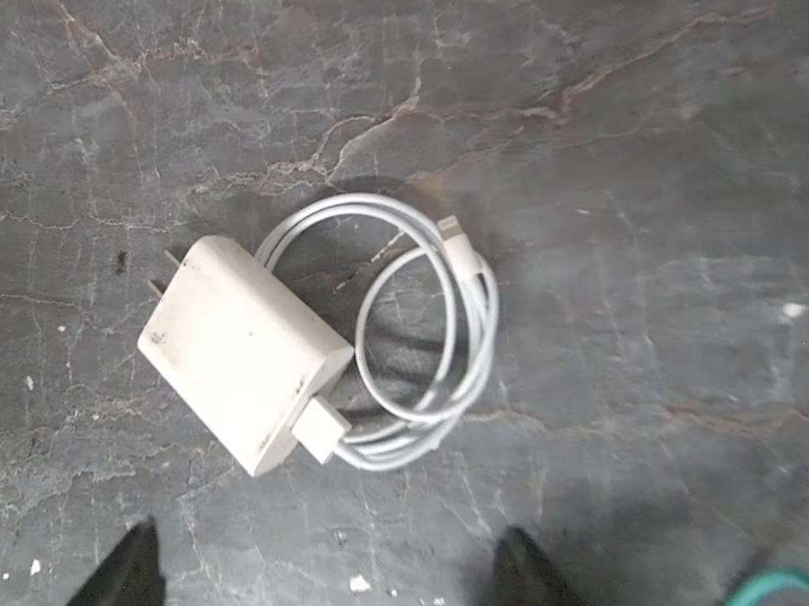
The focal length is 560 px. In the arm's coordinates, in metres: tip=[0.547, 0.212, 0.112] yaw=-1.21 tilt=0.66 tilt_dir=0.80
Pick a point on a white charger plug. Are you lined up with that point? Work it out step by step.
White charger plug: pixel (243, 355)
Spot straight below the gripper: (409, 438)
Error right in the image: about -0.047 m
Error up in the image: about 0.024 m
Image right, in the arm's axes = (cos(yaw), sin(yaw)) = (cos(-1.21), sin(-1.21)) = (0.353, -0.936)
Image up, in the arm's axes = (-sin(yaw), cos(yaw)) = (0.936, 0.353)
Move = error right * image right + error up * image up = -0.047 * (0.353, -0.936) + 0.024 * (0.936, 0.353) = (0.006, 0.052) m
Target = tip + move = (0.547, 0.212) + (0.006, 0.052) = (0.553, 0.264) m
Length of the move = sqrt(0.006^2 + 0.052^2) = 0.052 m
Lined up (within 0.02 m)? 0.052 >= 0.02, so no
